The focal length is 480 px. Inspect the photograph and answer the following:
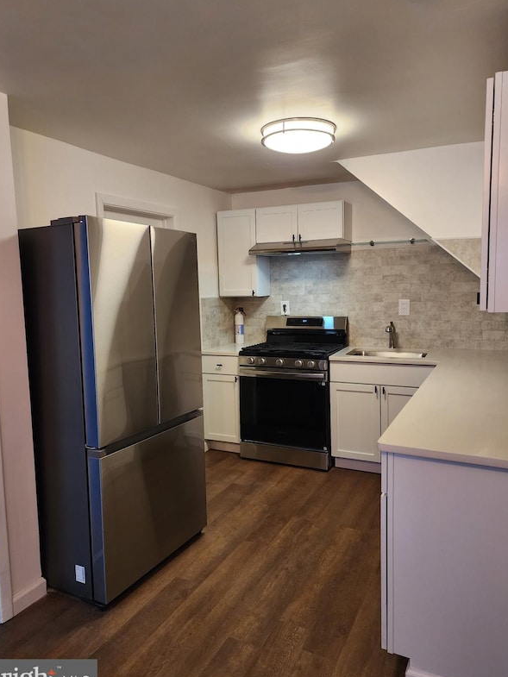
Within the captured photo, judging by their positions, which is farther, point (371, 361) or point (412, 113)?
point (371, 361)

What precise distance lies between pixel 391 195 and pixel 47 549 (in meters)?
3.03

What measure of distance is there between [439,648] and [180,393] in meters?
1.58

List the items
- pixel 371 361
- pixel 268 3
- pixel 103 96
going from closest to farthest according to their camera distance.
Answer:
1. pixel 268 3
2. pixel 103 96
3. pixel 371 361

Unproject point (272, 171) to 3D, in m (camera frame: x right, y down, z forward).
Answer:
(0.15, -1.32, 3.74)

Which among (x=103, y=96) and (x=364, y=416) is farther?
(x=364, y=416)

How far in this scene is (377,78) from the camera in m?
2.06

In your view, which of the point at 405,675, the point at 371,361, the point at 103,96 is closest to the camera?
the point at 405,675

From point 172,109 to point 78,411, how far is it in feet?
5.02

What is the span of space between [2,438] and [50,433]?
0.71 ft

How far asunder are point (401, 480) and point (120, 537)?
134 centimetres

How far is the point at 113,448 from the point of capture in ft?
7.24

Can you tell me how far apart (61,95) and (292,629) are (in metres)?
2.55

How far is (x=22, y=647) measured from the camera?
1977 mm

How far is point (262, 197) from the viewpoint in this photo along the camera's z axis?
4.54 m

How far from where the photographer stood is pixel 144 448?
7.75 ft

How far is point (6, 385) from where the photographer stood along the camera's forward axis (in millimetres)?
2140

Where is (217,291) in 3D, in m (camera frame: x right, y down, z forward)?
(-0.34, -0.45, 4.50)

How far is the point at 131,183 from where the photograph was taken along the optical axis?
134 inches

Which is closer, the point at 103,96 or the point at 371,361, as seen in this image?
the point at 103,96

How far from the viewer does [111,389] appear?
2170 mm

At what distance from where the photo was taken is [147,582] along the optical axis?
2.42 m

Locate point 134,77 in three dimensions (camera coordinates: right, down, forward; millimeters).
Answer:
(-499, -1089, 1975)
